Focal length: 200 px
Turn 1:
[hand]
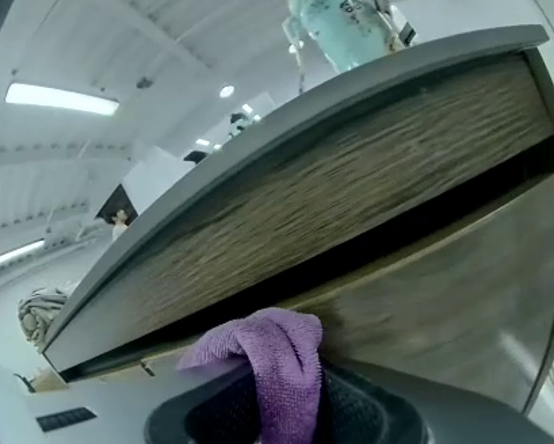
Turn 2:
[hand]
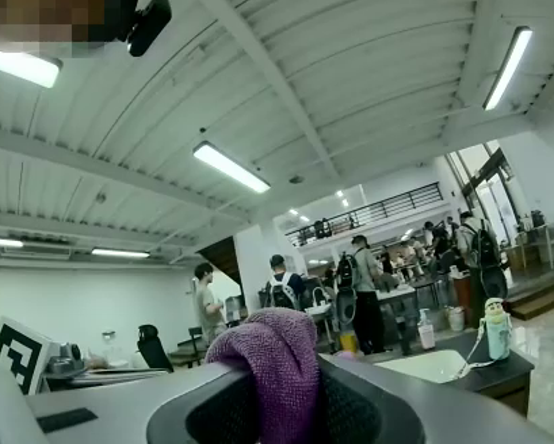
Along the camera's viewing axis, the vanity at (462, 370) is 44.3 cm out.
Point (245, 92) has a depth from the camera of 171.6 cm.
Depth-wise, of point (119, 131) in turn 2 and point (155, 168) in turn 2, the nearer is point (119, 131) in turn 2.
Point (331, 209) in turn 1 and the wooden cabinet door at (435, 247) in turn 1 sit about 5.9 cm from each other.
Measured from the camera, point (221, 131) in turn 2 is 208.1 cm away.
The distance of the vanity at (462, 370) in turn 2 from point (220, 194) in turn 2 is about 337.0 cm.
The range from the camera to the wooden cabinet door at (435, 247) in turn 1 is 8.8 cm.
